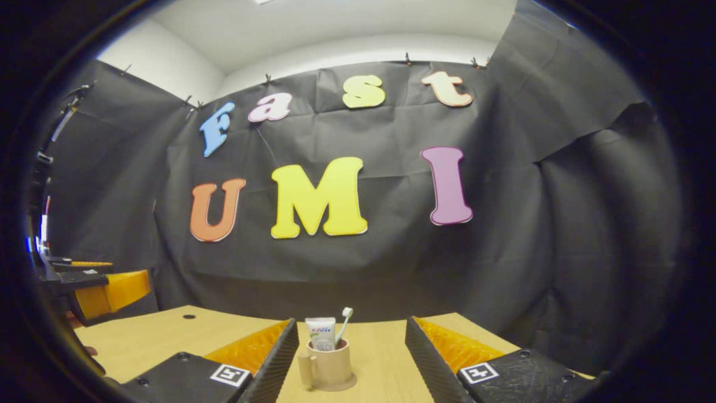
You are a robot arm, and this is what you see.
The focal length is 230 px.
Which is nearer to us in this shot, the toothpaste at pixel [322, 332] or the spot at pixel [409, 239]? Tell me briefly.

Should be the toothpaste at pixel [322, 332].

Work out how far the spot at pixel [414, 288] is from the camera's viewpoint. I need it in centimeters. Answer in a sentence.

The spot at pixel [414, 288] sits about 65.0 centimeters away.

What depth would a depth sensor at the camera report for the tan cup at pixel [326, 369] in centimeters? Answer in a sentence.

It's about 26.5 centimeters away.

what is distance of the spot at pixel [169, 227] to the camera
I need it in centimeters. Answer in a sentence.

I'd estimate 82.6 centimeters.

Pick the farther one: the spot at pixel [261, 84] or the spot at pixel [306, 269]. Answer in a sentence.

The spot at pixel [261, 84], it's more distant.

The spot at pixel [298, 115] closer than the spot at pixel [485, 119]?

no

